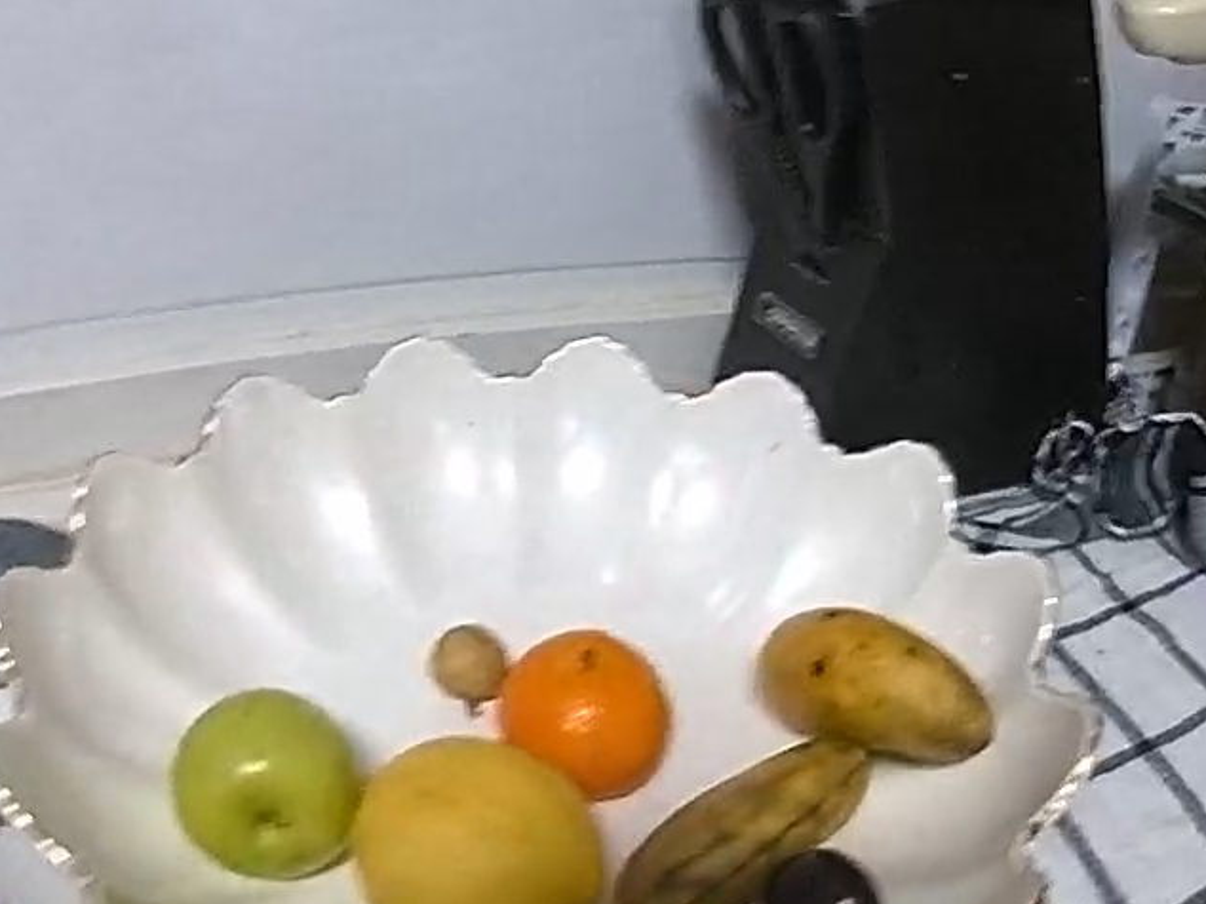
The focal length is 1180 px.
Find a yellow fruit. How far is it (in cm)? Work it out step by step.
Location: (478, 855)
Edge pixels: (360, 885), (597, 831)
Apparent size = √((597 - 360)² + (885 - 831)²) = 243 px
Physical size ≈ 5.5 cm
Depth = focal length · physical size / apparent size = 1180 · 5.5 / 243 = 26.7 cm
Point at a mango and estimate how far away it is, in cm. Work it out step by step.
Location: (874, 687)
Edge pixels: (859, 752), (896, 622)
Apparent size = √((896 - 859)² + (752 - 622)²) = 135 px
Physical size ≈ 3.6 cm
Depth = focal length · physical size / apparent size = 1180 · 3.6 / 135 = 31.5 cm
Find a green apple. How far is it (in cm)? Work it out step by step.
Location: (259, 783)
Edge pixels: (241, 874), (289, 695)
Apparent size = √((289 - 241)² + (874 - 695)²) = 185 px
Physical size ≈ 4.6 cm
Depth = focal length · physical size / apparent size = 1180 · 4.6 / 185 = 29.3 cm
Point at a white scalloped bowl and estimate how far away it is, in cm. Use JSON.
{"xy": [512, 465], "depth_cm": 40.3}
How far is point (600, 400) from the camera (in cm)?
40.5
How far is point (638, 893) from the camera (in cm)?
27.0
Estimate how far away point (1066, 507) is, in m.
0.446
